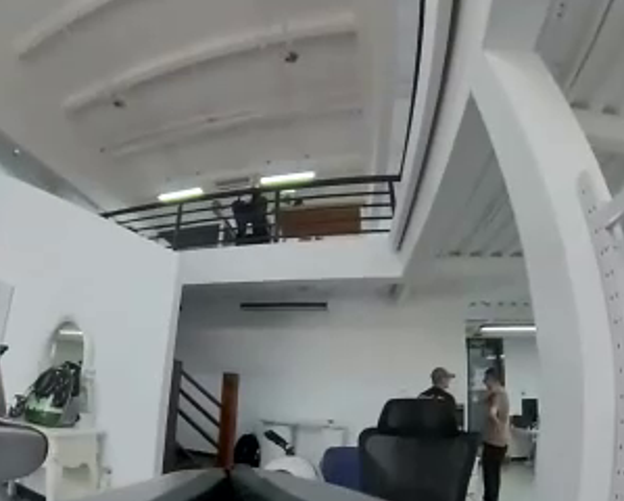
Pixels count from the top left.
What's the depth of point (334, 320) in this frame? Give it in feet. Use a full sentence.

From the viewpoint of this photo, point (334, 320) is 14.4 feet away.

How much is the distance from point (78, 370) to point (57, 228)? Give it in feet. Use a full sentence.

The straight-line distance between point (78, 370) and point (57, 228) is 4.9 feet.

What's the depth of point (78, 370) in this frame? Give it in feet. Use a full sentence.

The distance between the camera and point (78, 370) comes out to 5.4 feet.

Which lies at the greater depth: point (57, 228) or point (437, 46)? Use a full sentence.

Of point (57, 228) and point (437, 46), the more distant from the viewpoint is point (57, 228).

